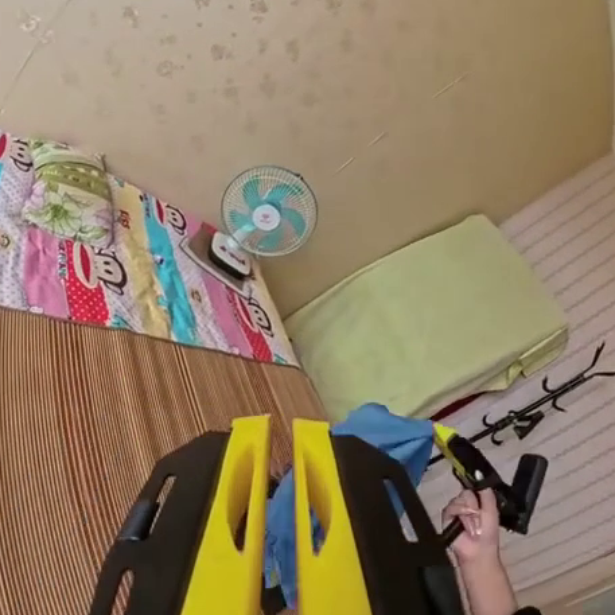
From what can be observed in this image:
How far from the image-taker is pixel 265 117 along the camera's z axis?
4.406 feet

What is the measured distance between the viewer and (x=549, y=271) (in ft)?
7.141

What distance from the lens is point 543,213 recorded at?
2.329 m

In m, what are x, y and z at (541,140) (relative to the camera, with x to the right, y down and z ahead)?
(1.319, -1.055, 1.936)

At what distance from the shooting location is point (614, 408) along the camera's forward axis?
68.07 inches

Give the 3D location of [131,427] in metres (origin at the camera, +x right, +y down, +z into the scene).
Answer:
(-0.327, 0.205, 0.623)

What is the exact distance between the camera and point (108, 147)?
114.9 cm

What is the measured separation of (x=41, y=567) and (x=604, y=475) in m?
2.478

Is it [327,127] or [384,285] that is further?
[384,285]

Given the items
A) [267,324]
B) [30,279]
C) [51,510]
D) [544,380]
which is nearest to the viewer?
[51,510]

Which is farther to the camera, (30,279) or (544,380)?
(544,380)

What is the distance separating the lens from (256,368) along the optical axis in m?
1.101

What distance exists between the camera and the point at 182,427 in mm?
722

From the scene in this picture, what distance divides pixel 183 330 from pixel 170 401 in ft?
0.870

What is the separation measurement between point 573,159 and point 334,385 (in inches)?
85.79

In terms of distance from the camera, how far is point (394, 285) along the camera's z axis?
214.8 centimetres

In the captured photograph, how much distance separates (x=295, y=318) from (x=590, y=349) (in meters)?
1.776

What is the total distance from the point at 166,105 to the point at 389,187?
109.3 cm

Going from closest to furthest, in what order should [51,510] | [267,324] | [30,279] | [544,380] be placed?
1. [51,510]
2. [30,279]
3. [267,324]
4. [544,380]

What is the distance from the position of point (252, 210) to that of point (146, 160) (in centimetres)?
41.8

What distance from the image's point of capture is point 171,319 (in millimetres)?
966

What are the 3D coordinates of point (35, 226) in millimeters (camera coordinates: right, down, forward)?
(-648, -245, 800)

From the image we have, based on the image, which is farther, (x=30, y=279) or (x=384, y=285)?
(x=384, y=285)
